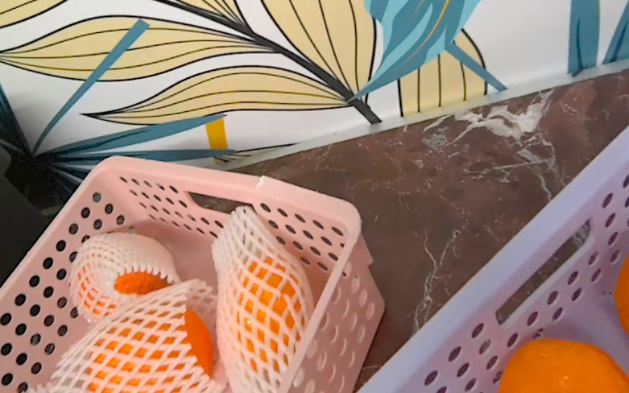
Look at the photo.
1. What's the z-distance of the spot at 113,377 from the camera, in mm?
Close to 328 mm.
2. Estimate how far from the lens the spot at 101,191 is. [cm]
About 44.4 cm.
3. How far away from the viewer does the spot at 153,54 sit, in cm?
Roughly 45.9 cm.
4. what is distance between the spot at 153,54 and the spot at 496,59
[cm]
My estimate is 29.1 cm.
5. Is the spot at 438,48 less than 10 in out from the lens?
Nope.
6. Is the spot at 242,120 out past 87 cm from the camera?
Nope.
